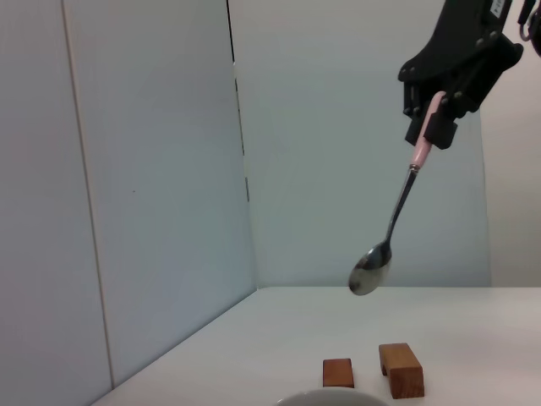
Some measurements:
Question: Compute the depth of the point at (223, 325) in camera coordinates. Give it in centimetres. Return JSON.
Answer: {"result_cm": 76.7}

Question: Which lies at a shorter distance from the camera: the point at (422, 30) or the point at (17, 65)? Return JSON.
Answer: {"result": "point at (17, 65)"}

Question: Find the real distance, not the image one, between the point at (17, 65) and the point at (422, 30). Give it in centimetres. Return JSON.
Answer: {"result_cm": 60.1}

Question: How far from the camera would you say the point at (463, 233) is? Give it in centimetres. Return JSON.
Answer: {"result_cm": 84.3}

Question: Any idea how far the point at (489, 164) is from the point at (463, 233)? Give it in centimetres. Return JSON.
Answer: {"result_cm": 126.9}

